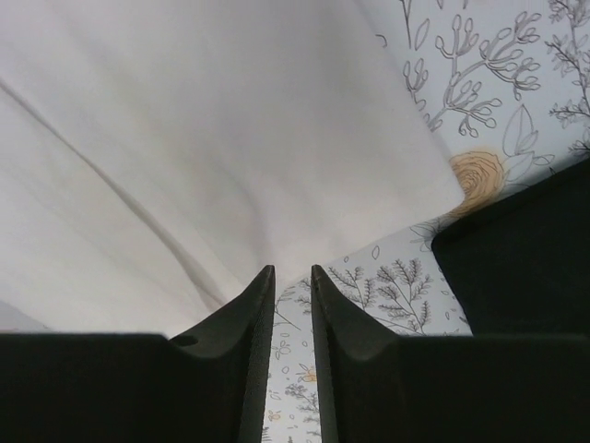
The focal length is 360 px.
A string stretched from point x=551, y=149 to point x=456, y=333 would measure 14.3 centimetres.
From the camera's viewpoint, the closer of point x=282, y=243 and point x=250, y=393 is point x=250, y=393.
The distance between the camera and point x=456, y=333 comes out to 26.2 centimetres.
Point x=336, y=428 has a depth from the camera of 7.1 centimetres.
When point x=517, y=405 and point x=221, y=314 are compared by distance to the camera, the closer is point x=517, y=405.
The camera sees point x=551, y=149 at a depth of 18.1 centimetres.
